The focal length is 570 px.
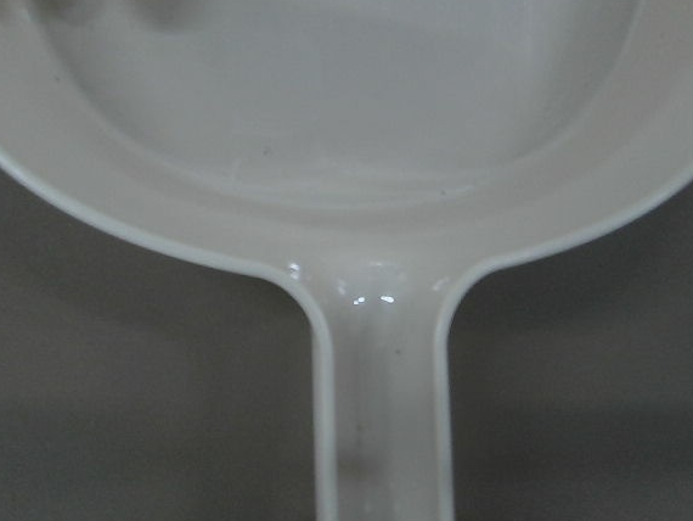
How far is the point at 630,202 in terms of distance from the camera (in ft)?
0.440

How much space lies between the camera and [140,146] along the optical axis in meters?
0.161

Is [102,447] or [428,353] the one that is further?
[102,447]

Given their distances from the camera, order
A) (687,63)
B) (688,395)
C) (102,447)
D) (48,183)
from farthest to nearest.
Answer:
1. (688,395)
2. (102,447)
3. (687,63)
4. (48,183)

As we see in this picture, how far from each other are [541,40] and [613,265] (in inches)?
3.01

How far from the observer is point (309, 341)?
18.3cm

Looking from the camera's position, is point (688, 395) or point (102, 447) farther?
point (688, 395)

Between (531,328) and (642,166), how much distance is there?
65 mm

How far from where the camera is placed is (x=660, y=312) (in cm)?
19.2

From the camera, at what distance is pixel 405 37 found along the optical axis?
178 mm

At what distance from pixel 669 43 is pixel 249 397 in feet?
0.524

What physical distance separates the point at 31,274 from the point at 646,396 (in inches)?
7.98

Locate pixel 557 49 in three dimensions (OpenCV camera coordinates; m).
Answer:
(0.067, -0.067, 0.180)

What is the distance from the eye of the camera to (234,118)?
6.59 inches

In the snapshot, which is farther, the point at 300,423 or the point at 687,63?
the point at 300,423

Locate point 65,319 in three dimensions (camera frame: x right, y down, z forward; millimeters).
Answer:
(-85, 18, 169)

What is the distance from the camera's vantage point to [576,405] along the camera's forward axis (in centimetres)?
19.1

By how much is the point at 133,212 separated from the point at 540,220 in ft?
0.326

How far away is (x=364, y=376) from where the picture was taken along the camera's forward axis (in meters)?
0.136

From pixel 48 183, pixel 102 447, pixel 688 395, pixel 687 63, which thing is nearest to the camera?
pixel 48 183

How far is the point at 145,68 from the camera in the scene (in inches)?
6.41

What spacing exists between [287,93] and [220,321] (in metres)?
0.073

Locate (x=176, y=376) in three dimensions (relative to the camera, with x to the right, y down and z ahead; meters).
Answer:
(-0.053, 0.036, 0.175)
